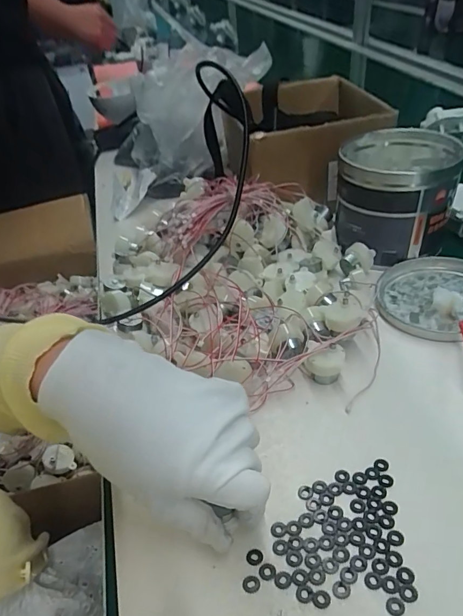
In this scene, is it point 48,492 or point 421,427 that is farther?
point 48,492

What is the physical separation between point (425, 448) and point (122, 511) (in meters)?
0.23

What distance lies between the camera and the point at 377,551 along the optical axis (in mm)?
223

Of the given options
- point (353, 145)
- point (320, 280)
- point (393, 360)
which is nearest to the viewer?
point (393, 360)

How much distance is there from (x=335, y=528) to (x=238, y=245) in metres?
0.33

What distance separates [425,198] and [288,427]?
279 millimetres

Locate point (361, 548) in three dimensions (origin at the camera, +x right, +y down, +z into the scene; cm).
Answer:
(8.3, 15.2, 22.7)

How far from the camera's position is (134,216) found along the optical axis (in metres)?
0.66

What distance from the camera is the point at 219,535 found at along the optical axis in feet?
0.73

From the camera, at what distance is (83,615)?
0.25 meters

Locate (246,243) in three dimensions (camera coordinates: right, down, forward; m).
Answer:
(0.021, -0.062, 0.490)

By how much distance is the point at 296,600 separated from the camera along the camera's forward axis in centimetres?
20.7

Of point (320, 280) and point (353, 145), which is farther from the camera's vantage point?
point (353, 145)

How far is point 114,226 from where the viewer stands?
2.145 ft

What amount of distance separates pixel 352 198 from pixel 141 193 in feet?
1.10

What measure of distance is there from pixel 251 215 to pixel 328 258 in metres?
0.10

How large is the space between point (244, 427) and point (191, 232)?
285mm

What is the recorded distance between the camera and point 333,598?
204 millimetres

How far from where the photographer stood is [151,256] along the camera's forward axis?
1.654ft

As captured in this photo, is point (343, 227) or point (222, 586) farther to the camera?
point (343, 227)

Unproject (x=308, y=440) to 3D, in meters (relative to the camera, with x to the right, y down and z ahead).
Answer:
(0.062, 0.105, 0.307)

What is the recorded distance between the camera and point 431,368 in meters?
0.35

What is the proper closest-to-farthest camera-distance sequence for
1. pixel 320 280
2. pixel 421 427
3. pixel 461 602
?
pixel 461 602 → pixel 421 427 → pixel 320 280
